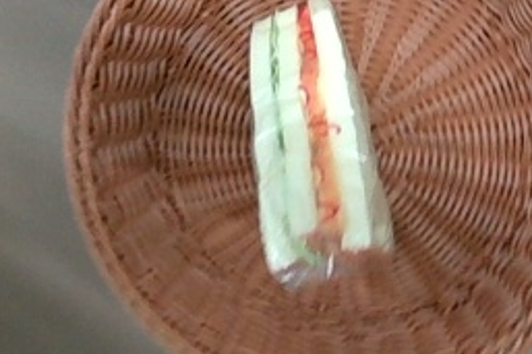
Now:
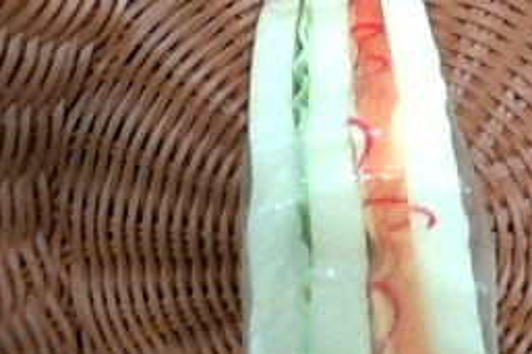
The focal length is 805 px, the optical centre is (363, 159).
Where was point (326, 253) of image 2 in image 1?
[289, 151]
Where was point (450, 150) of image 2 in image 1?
[347, 95]
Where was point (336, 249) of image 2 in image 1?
[294, 148]
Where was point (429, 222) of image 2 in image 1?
[337, 131]
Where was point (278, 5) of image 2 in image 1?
[260, 27]
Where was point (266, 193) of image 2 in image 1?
[261, 128]
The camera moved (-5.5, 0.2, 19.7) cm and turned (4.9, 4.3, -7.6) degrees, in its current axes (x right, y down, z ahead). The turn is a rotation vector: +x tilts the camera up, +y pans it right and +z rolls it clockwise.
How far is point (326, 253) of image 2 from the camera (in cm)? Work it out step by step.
In image 1: (289, 151)
Lens distortion: small
With the camera's turn undone = (289, 151) rotated by (-4.9, -4.3, 7.6) degrees = (225, 206)
Shift in x = 225 - 326 = -101 px
Pixels from centre = 225 - 363 = -138 px
Depth = (focal length * move right - pixels from centre * move ahead) / shift = (805 * (-5.5) - (-138) * 19.7) / (-101) = (-4427.5 - (-2718.6)) / (-101) = -1708.9 / (-101) = 16.9 cm
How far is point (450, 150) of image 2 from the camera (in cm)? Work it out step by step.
In image 1: (347, 95)
Lens distortion: small
With the camera's turn undone = (347, 95) rotated by (-4.9, -4.3, 7.6) degrees = (291, 158)
Shift in x = 291 - 450 = -159 px
Pixels from centre = 291 - 363 = -72 px
Depth = (focal length * move right - pixels from centre * move ahead) / shift = (805 * (-5.5) - (-72) * 19.7) / (-159) = (-4427.5 - (-1418.4)) / (-159) = -3009.1 / (-159) = 18.9 cm
